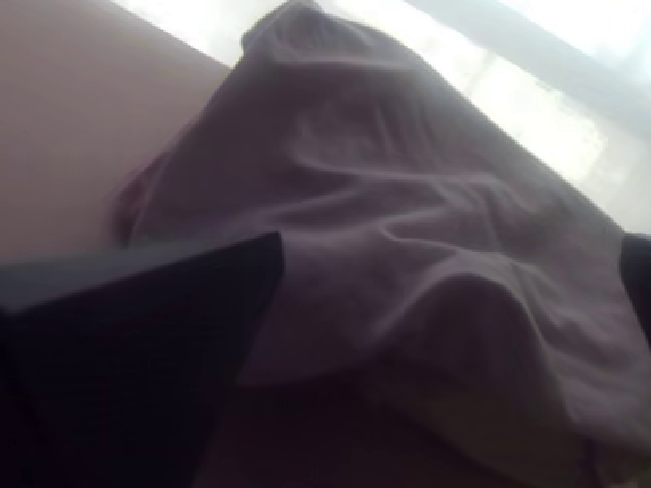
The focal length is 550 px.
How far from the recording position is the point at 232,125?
0.792ft

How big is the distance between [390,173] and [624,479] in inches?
7.55

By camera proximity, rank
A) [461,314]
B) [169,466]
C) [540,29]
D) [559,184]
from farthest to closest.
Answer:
1. [540,29]
2. [559,184]
3. [461,314]
4. [169,466]

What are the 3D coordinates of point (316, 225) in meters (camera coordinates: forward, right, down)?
(0.221, -0.003, -0.007)

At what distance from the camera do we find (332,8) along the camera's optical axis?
63.7 centimetres

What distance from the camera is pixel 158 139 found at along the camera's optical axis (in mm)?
386

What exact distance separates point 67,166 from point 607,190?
0.69m

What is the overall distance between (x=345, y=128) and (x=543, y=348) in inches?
5.28

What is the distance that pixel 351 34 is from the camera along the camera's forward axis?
11.24 inches

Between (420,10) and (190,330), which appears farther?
(420,10)

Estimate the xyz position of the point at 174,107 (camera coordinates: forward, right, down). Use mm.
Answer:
(430, -127, -104)

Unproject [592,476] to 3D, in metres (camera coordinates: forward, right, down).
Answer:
(0.227, 0.117, 0.120)

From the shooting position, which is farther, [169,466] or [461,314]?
[461,314]

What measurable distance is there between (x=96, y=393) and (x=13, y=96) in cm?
34.4

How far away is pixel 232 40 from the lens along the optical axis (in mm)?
670

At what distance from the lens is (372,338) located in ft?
0.62

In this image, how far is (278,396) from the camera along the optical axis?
0.27 metres

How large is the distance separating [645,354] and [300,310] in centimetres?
18.1

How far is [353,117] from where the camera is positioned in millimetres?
260

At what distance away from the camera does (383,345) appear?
0.19 m

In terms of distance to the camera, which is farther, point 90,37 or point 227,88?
point 90,37

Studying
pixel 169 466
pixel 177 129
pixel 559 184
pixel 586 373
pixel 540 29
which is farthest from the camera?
pixel 540 29

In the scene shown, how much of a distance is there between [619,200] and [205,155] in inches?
26.78
